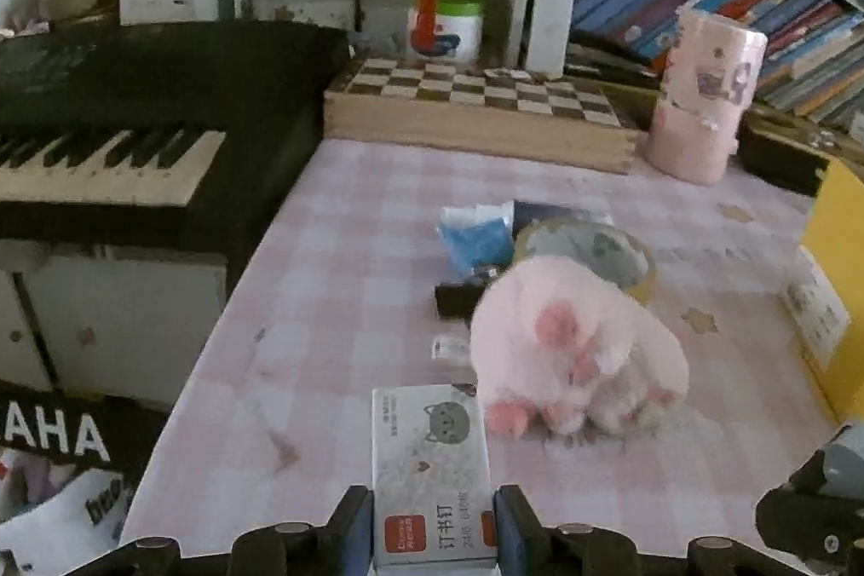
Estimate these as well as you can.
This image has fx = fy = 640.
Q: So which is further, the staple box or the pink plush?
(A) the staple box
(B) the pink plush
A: B
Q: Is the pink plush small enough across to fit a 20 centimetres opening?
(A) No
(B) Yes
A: B
